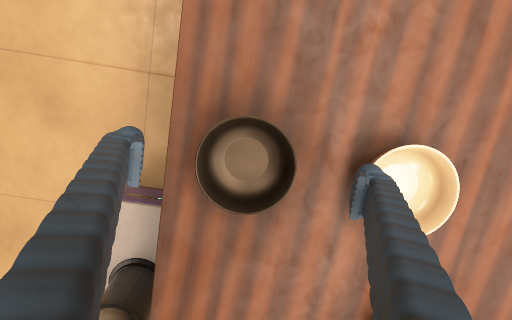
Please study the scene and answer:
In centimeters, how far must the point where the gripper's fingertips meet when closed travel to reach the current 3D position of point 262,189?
9.0

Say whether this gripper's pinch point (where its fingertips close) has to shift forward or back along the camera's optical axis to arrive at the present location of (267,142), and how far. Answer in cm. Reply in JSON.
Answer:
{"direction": "forward", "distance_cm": 7.7}

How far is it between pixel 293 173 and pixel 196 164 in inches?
4.12

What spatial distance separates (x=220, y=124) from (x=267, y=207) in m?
0.104

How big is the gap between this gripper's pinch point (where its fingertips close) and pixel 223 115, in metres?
0.106

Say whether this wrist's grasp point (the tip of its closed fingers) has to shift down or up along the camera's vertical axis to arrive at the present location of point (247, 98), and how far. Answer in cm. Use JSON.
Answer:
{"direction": "up", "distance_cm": 8.1}

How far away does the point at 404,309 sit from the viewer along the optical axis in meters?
0.098

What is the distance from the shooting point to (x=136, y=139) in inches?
10.30

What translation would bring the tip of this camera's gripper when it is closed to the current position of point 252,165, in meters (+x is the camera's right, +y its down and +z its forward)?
(0.002, -0.003, 0.086)

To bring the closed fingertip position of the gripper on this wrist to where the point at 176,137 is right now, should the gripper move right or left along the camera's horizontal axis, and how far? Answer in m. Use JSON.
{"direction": "left", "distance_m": 0.088}

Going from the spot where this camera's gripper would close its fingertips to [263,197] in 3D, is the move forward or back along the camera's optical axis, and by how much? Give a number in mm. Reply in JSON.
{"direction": "forward", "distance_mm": 77}

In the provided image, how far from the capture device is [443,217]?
0.371m

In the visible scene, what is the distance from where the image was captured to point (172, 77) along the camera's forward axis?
3.923ft

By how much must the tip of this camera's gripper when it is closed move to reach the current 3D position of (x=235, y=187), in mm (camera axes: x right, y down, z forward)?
(-18, 24, 86)

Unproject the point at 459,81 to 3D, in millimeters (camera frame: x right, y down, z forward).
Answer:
(236, -91, 379)

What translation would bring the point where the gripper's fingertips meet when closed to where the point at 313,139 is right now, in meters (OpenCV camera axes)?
(0.075, -0.034, 0.088)

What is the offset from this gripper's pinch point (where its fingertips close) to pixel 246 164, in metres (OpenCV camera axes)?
(-0.005, -0.004, 0.086)

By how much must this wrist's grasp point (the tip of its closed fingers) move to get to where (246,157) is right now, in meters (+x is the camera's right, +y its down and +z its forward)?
(-0.005, -0.012, 0.084)

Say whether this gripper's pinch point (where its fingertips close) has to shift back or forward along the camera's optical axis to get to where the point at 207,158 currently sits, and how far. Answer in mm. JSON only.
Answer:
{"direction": "forward", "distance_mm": 70}

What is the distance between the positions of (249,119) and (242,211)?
102mm
